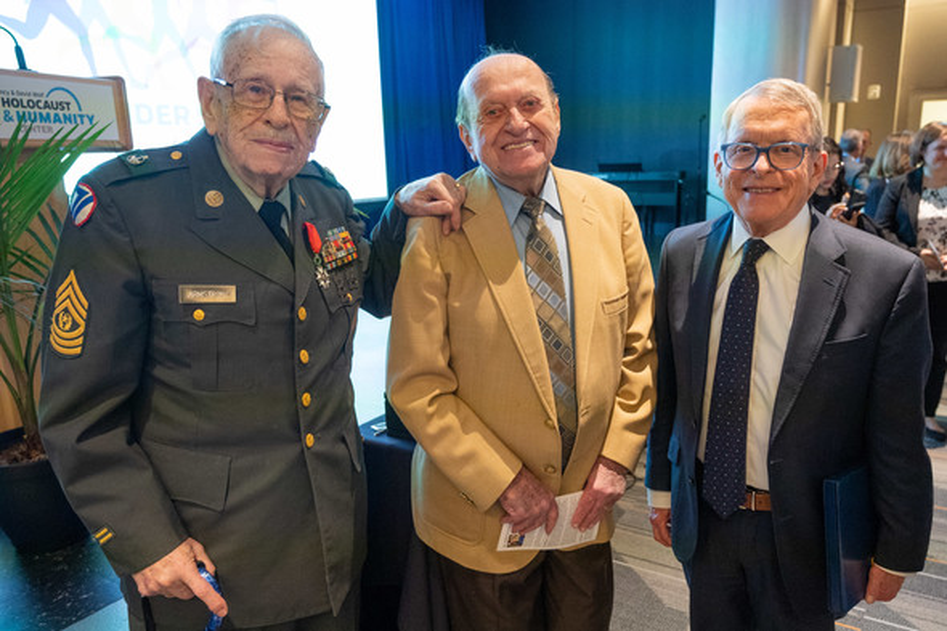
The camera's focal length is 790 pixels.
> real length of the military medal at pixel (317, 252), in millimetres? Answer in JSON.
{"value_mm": 96}
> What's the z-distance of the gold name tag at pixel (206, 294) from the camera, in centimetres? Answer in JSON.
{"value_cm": 101.4}
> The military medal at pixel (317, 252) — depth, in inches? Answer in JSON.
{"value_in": 44.1}
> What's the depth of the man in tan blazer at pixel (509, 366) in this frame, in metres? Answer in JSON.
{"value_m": 1.125}
